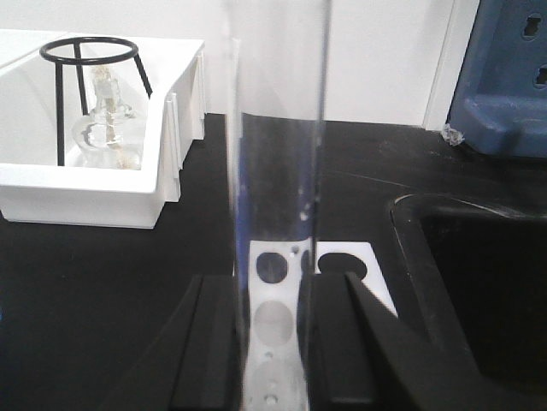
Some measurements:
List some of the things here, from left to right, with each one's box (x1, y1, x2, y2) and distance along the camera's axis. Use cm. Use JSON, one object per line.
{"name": "white plastic bin", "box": [0, 38, 205, 229], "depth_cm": 32.8}
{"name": "clear glass flask", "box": [72, 66, 145, 170], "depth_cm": 40.8}
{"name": "blue plastic container", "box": [449, 0, 547, 158], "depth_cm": 51.8}

